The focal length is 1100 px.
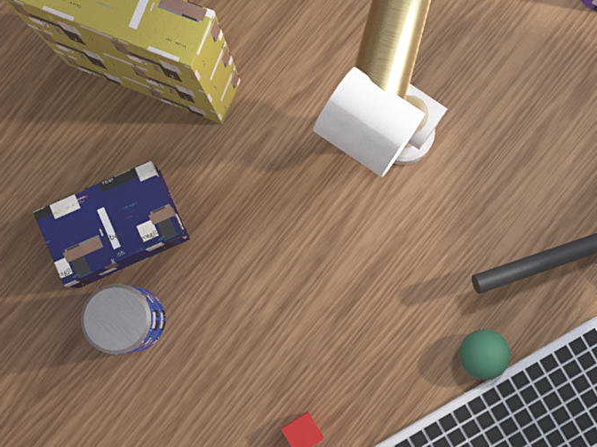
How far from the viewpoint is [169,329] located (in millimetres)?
1265

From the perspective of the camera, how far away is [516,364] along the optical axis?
1.24 meters

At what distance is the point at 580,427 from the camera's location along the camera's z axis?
4.012ft

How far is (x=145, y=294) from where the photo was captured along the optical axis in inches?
46.76

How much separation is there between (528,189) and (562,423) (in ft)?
0.89

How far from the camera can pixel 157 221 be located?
1.21m

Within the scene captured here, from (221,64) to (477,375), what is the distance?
44.0 centimetres

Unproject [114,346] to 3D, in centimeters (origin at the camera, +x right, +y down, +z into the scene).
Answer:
(-19.3, 12.9, 115.5)

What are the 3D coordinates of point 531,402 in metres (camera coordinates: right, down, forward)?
(0.263, 0.202, 1.230)

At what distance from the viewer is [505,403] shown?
1231 millimetres

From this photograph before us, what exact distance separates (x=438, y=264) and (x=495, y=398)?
0.17 m

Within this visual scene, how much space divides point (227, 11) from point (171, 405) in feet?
1.53

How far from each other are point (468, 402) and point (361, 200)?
261 mm

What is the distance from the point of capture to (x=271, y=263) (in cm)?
126.9

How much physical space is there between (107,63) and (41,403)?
398 mm

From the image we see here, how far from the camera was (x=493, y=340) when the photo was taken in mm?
1202

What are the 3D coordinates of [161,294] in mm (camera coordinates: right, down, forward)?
(-158, 82, 1269)

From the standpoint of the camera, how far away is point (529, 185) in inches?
49.90
